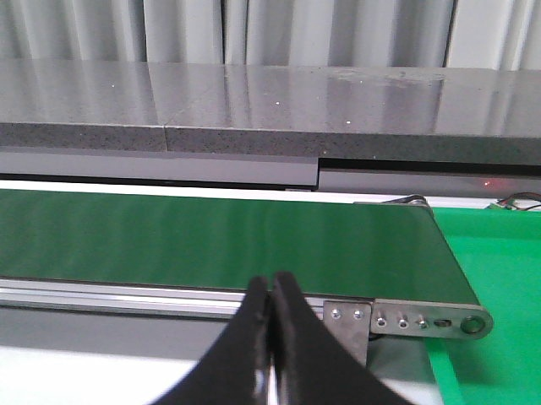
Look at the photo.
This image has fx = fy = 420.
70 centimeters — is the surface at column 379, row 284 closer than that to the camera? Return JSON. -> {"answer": true}
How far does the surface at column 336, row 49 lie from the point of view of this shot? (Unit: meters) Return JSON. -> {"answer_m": 1.150}
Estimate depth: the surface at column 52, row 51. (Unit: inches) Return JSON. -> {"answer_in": 48.8}
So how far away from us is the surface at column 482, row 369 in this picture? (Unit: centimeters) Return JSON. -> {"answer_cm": 32.1}
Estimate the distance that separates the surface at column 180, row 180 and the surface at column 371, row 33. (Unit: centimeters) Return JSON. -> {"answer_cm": 76.9}
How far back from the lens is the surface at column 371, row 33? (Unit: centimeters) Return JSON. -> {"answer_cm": 113.7}
